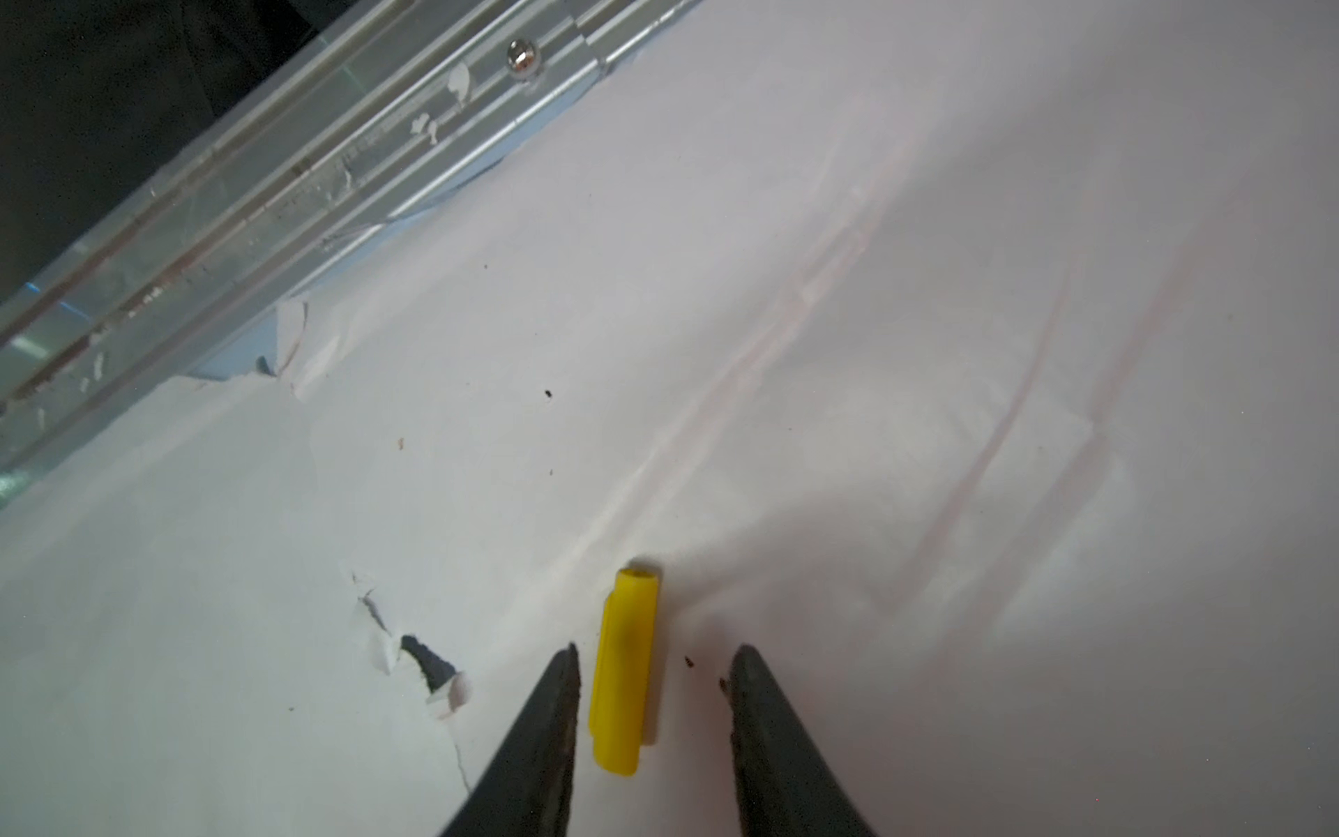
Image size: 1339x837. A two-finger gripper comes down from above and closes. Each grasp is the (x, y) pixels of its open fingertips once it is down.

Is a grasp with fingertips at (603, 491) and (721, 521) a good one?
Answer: No

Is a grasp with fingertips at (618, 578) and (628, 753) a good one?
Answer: No

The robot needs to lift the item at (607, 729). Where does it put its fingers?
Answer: [[561, 647], [695, 679]]

